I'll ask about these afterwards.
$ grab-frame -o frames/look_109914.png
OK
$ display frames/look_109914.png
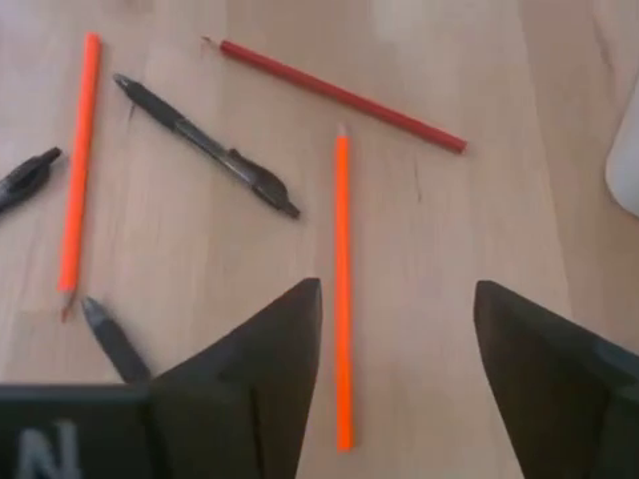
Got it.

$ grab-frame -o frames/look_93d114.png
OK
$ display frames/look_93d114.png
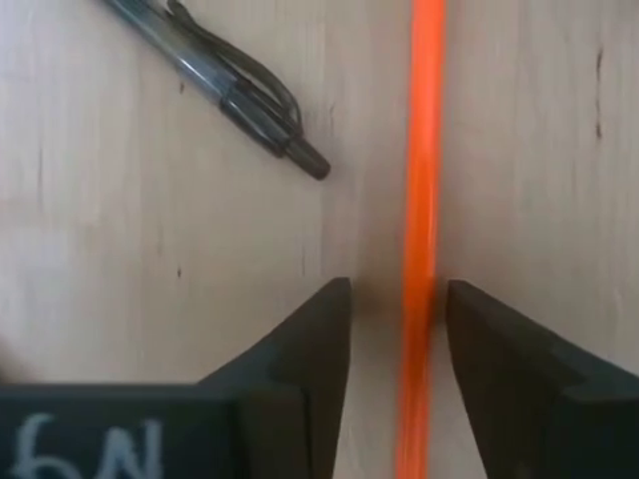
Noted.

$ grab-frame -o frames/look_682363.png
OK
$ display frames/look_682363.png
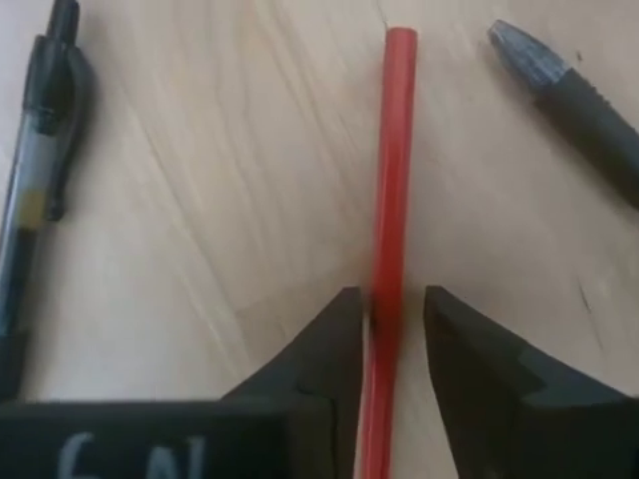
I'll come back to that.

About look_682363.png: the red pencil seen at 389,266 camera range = 4.0 inches.
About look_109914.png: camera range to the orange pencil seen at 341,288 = 8.8 inches.
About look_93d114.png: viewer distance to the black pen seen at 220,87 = 3.3 inches.
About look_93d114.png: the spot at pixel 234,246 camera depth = 3.5 inches.
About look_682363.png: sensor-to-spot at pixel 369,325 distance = 4.3 inches.
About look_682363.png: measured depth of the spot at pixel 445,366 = 3.4 inches.
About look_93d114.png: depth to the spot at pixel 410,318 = 3.4 inches.
